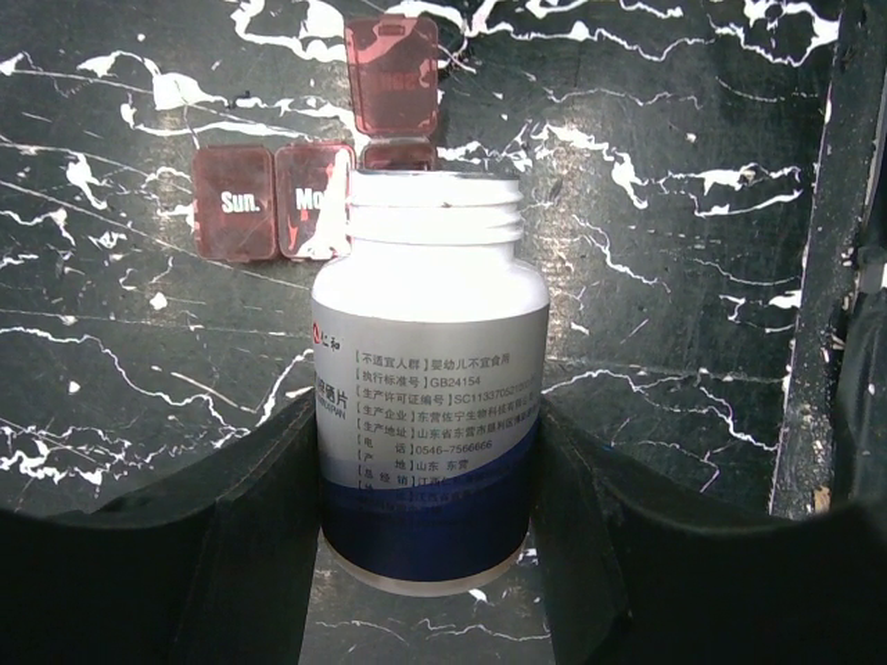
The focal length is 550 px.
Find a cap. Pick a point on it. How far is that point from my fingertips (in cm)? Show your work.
Where the fingertips would meet: at (426, 403), depth ≈ 14.9 cm
Cap: at (232, 173), depth ≈ 18.6 cm
Forward = object depth − fingertip depth = 18.6 − 14.9 = 3.7 cm
Right of the fingertips ≈ -6.7 cm
Down from the fingertips ≈ -7.4 cm
Total distance = √(forward² + right² + down²) = √(3.7² + (-6.7)² + (-7.4)²) = 10.6 cm
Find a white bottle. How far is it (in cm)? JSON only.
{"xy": [433, 317], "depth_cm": 9.3}
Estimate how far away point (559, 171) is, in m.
0.212
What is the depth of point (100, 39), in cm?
20.2
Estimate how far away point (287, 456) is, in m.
0.103
